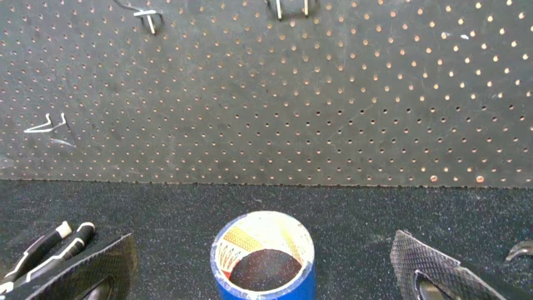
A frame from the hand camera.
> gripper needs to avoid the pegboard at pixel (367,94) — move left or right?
left
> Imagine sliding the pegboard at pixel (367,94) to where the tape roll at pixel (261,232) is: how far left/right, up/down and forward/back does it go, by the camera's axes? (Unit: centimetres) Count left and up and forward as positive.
(11.9, -14.7, -3.3)
